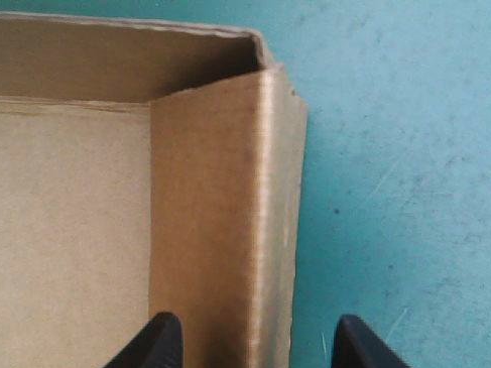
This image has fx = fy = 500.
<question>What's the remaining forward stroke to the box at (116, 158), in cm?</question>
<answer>10.3cm</answer>
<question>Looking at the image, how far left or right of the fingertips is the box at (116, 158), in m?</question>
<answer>0.058m left</answer>
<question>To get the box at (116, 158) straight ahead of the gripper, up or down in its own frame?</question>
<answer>up</answer>
